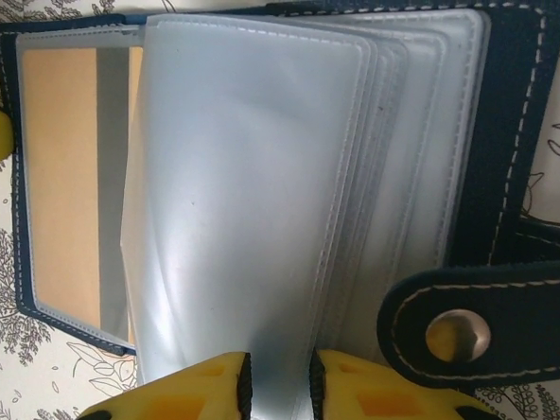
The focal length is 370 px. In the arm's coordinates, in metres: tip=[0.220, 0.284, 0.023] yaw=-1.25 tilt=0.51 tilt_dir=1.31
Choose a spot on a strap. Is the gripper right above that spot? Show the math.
Strap: at (524, 302)
Going straight down, the gripper lands at: (280, 367)
Gap right in the picture ≈ 0.048 m
Gap up in the picture ≈ 0.028 m
Picture right, in the arm's axes = (cos(yaw), sin(yaw)) = (cos(-1.25), sin(-1.25)) = (0.315, -0.949)
Picture up, in the arm's axes = (-sin(yaw), cos(yaw)) = (0.949, 0.315)
Move = gap right × picture right + gap up × picture up = 0.048 × (0.315, -0.949) + 0.028 × (0.949, 0.315) = (0.042, -0.037) m
Goal = tip + move = (0.220, 0.284) + (0.042, -0.037) = (0.262, 0.247) m
Distance to move = √(0.042² + (-0.037)²) = 0.056 m
Lined up (within 0.02 m)? 0.056 ≥ 0.02, so no
